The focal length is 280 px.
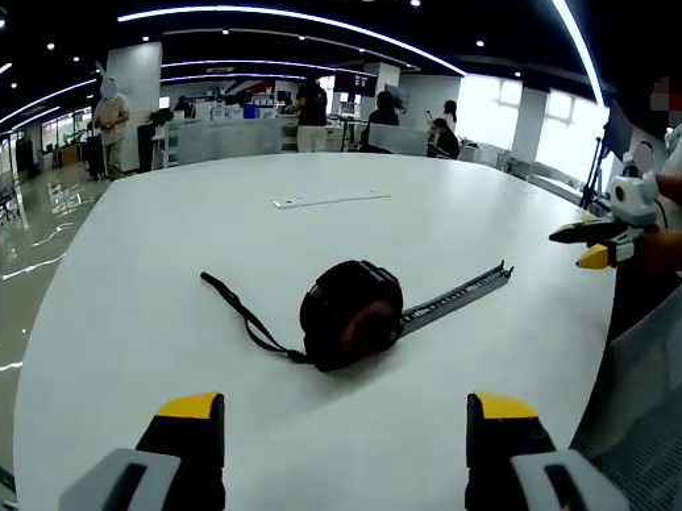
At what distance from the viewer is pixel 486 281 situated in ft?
1.151

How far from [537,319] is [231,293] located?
391 millimetres

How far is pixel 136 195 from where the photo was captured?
0.586 m

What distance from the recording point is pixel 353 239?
446 millimetres

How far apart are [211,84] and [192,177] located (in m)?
7.090

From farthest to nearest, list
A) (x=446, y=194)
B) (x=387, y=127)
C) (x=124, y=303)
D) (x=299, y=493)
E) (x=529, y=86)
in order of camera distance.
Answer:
(x=529, y=86)
(x=387, y=127)
(x=446, y=194)
(x=124, y=303)
(x=299, y=493)

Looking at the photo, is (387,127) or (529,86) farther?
(529,86)

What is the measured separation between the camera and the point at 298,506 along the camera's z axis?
0.119 metres

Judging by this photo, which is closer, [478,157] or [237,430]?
[237,430]

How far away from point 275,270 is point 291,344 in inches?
4.94

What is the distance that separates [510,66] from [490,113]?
4.342ft

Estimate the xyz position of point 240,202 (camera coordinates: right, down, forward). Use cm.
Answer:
(-21.3, -11.4, 55.4)

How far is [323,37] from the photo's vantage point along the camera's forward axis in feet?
14.858

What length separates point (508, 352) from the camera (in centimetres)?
24.8

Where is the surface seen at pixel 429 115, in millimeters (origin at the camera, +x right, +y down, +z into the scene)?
(2090, -3435, 5880)

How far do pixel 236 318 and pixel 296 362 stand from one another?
0.277 ft

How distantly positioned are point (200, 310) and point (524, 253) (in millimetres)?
576

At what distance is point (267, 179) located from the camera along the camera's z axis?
0.719m

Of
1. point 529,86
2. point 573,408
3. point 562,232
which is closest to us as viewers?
point 573,408

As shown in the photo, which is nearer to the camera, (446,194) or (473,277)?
(473,277)

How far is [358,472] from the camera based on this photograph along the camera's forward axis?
145 millimetres

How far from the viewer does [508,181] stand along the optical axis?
4.433 ft

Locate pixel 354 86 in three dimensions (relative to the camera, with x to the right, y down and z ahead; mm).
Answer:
(160, -2426, 3445)
